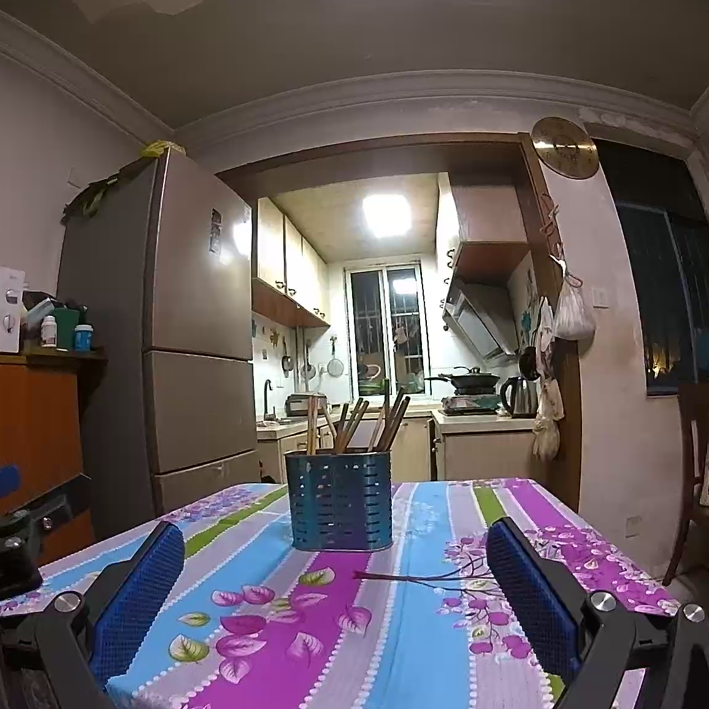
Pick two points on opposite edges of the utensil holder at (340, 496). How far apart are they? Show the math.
Physical size ≈ 14.4 cm
Edge pixels: (289, 502), (391, 500)
Size in pixels = √((391 - 289)² + (502 - 500)²) = 102 px
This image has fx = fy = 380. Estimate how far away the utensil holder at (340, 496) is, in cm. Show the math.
Depth = focal length · physical size / size in pixels = 380 · 14.4 / 102 = 53.6 cm
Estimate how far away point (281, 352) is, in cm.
340.4
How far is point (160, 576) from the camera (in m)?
0.094
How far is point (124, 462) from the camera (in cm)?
99.9
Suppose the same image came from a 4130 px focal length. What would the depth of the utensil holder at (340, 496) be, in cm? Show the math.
Depth = focal length · physical size / size in pixels = 4130 · 14.4 / 102 = 583.1 cm
